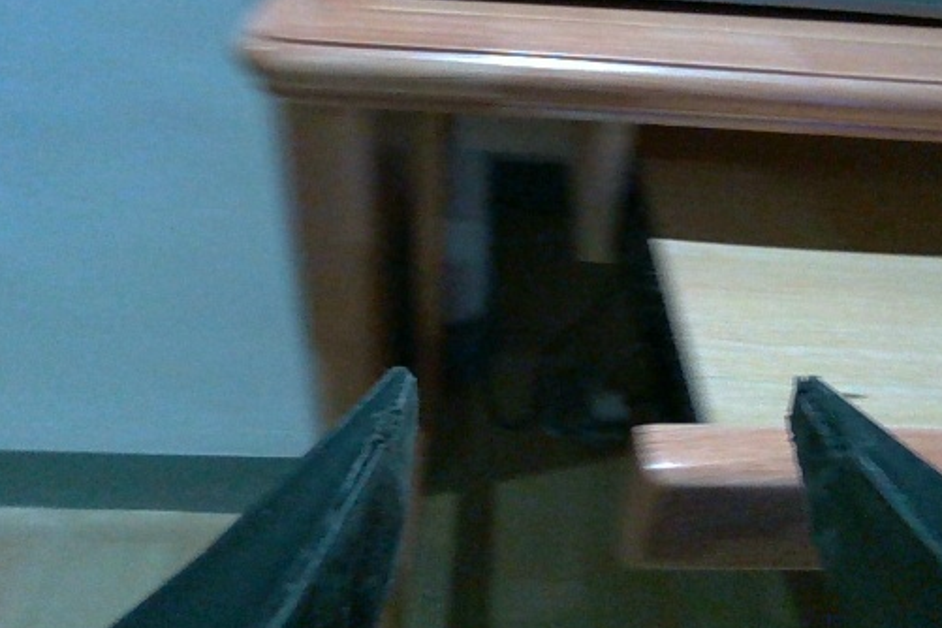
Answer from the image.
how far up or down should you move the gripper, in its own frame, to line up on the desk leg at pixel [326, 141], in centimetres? Move 4.9cm down.
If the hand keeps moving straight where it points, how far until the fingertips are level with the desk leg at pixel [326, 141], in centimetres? 21.1cm along the approach axis.
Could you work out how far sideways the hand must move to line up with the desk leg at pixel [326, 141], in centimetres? Approximately 9.5cm to the left.
